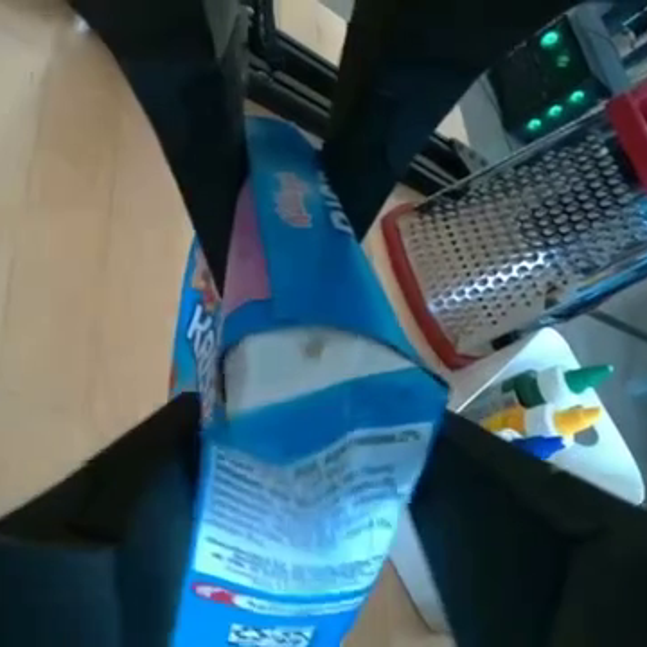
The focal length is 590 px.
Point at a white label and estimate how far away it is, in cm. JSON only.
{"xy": [299, 518], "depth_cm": 9.0}
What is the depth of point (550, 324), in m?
0.44
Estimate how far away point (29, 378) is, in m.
0.27
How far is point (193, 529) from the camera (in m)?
0.09
